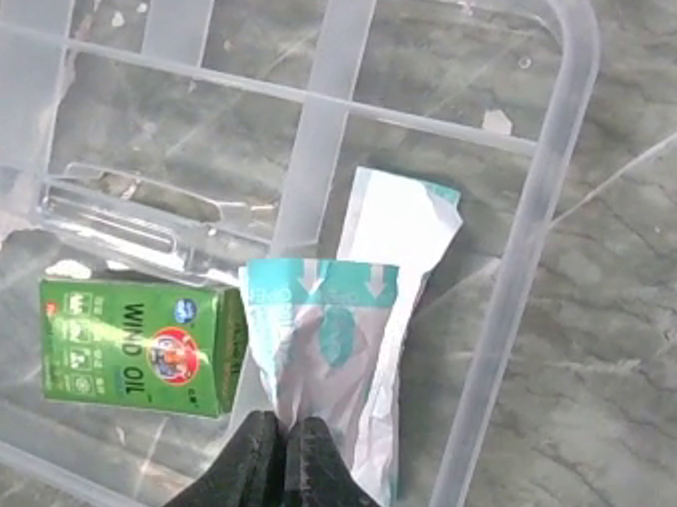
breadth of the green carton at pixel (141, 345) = 0.034 m.
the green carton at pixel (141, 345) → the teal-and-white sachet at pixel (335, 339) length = 0.075 m.
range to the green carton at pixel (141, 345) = 0.208 m.
